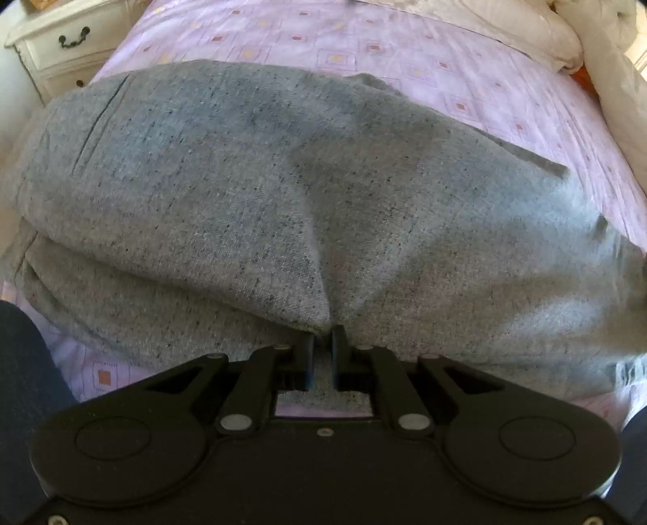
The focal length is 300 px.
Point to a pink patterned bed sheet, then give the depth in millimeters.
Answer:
(424,52), 279 millimeters

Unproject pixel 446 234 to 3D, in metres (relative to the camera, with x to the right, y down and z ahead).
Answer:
(0.063, -0.016, 0.151)

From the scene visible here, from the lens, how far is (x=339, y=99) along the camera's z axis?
0.556ft

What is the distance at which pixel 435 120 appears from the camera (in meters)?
0.173

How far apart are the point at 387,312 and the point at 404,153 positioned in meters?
0.092

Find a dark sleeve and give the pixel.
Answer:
(20, 363)

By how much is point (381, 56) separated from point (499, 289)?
0.840 feet

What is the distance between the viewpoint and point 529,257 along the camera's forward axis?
0.515 ft

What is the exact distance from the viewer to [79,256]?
12.9 cm

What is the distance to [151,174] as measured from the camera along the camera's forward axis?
14.3 cm

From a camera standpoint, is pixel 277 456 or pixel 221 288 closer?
pixel 277 456

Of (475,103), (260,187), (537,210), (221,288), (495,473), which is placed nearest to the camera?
(495,473)

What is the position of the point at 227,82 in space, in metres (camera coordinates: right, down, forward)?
(-0.064, -0.118, 0.164)

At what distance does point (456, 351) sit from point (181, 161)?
17.3 centimetres

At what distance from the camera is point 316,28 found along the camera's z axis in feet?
0.857

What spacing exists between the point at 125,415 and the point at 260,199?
115mm

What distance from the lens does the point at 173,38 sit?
22.9 centimetres

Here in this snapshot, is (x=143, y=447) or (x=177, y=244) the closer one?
(x=143, y=447)

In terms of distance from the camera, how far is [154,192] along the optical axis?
0.140 metres
